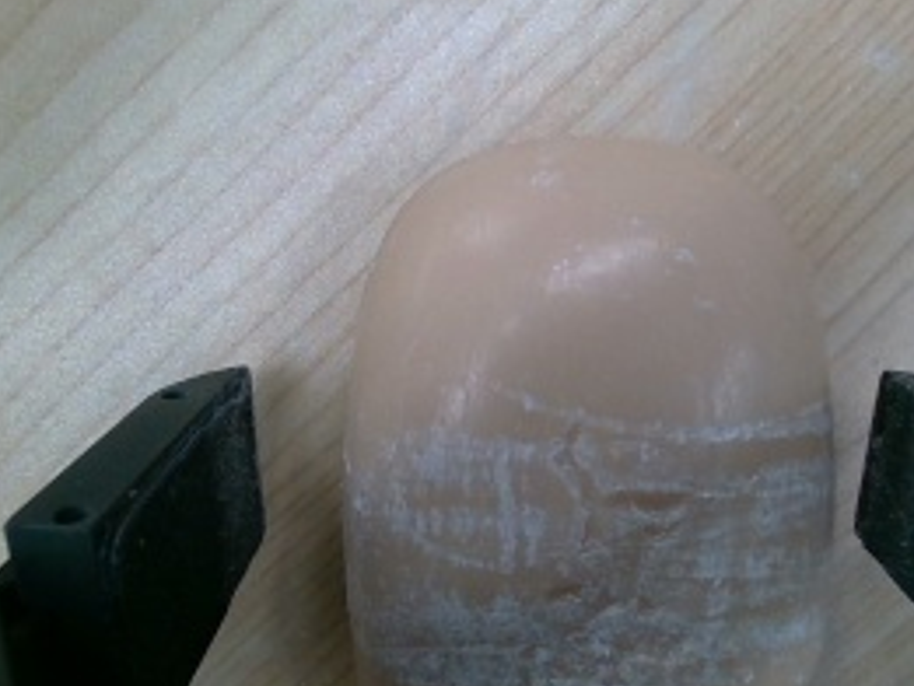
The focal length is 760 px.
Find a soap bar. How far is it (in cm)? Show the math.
Pixel: (590, 477)
Opposite edges: (348, 479), (831, 479)
Apparent size = 831 − 348 = 483 px
Physical size ≈ 4.9 cm
Depth = focal length × physical size / apparent size = 760 × 4.9 / 483 = 7.7 cm
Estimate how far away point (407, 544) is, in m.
0.07
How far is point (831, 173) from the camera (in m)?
0.10
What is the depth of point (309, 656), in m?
0.11
